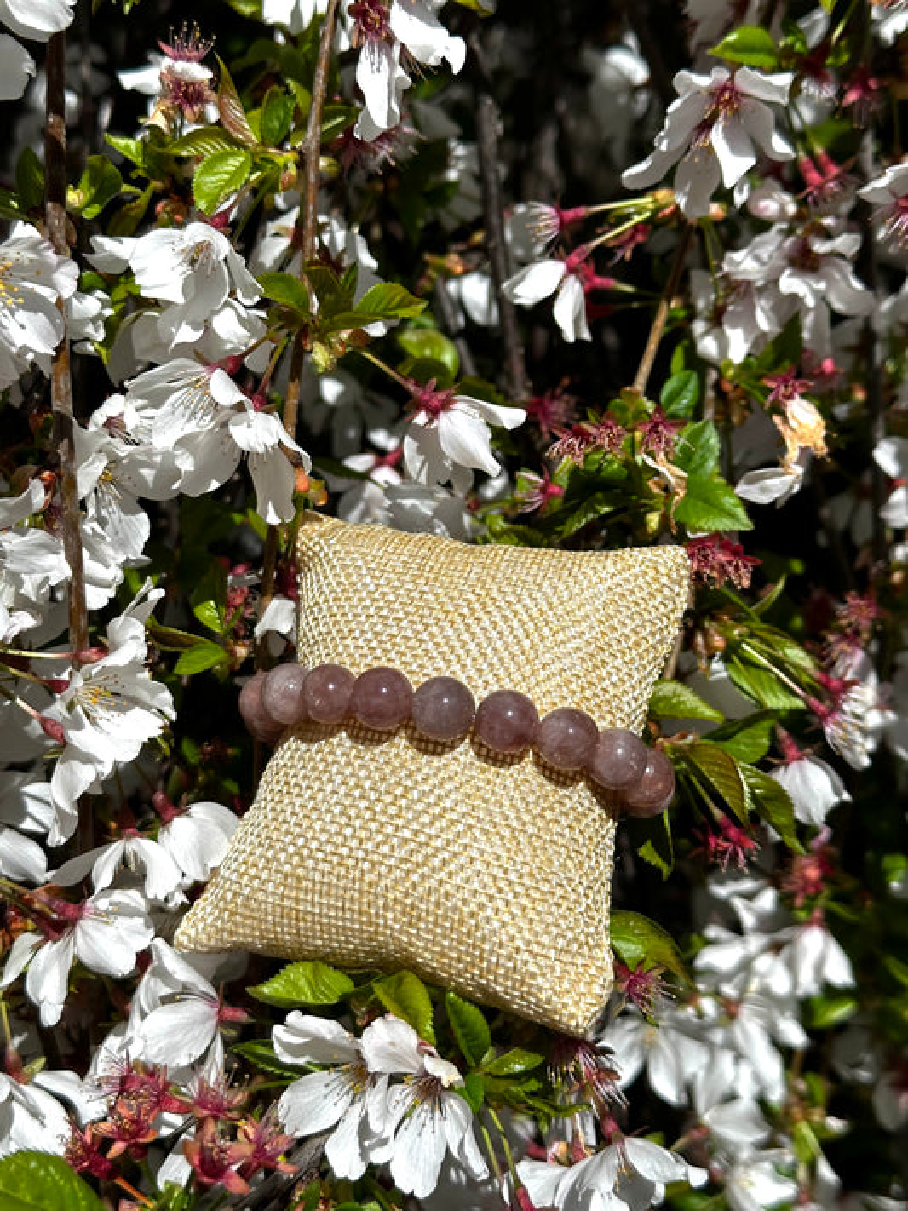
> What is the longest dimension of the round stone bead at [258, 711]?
1.2 centimetres
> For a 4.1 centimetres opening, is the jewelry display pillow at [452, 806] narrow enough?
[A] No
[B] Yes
A
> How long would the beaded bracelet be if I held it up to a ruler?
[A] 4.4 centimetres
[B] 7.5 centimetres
B
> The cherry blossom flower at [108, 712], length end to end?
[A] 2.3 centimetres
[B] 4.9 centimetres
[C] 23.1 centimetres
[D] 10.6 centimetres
B
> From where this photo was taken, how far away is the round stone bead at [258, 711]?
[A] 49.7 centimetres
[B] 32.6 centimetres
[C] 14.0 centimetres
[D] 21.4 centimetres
B
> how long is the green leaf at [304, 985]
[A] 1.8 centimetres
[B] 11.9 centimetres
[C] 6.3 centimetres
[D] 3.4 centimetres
A
